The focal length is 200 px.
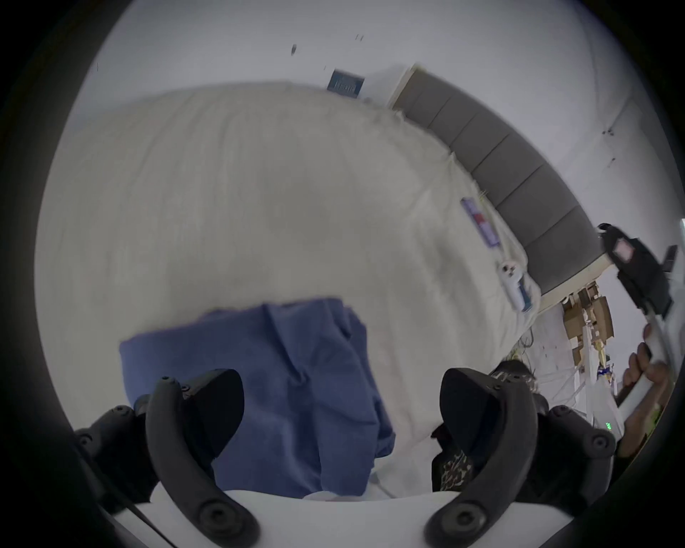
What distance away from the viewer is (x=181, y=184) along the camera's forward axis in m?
0.212

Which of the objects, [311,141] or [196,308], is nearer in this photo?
[196,308]

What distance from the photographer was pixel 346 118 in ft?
1.662

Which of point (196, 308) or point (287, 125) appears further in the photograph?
point (287, 125)

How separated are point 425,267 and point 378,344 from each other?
163mm

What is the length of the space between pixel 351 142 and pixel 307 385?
0.503 metres

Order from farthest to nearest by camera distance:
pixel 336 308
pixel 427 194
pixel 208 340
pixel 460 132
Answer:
pixel 460 132 → pixel 427 194 → pixel 336 308 → pixel 208 340

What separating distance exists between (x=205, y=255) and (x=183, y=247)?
33 mm

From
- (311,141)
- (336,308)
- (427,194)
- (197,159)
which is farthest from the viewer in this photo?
(427,194)

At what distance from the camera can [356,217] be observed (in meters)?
0.308

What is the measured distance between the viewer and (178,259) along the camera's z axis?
0.176 m

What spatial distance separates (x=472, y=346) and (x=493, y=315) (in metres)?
0.118

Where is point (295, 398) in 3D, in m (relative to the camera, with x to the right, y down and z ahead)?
(-0.044, 0.117, 0.165)

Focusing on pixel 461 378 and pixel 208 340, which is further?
pixel 208 340

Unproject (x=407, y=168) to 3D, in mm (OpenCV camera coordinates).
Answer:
(164, -271, 457)

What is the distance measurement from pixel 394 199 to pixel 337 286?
0.231 metres

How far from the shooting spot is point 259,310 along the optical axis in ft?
0.618

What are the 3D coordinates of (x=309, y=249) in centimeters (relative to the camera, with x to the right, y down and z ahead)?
(-4.2, -3.1, 24.9)

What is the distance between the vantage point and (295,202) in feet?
0.902

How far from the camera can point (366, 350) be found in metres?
0.213

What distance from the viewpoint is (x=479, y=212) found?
1.708ft

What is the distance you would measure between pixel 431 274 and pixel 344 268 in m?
0.157

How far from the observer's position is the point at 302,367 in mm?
177
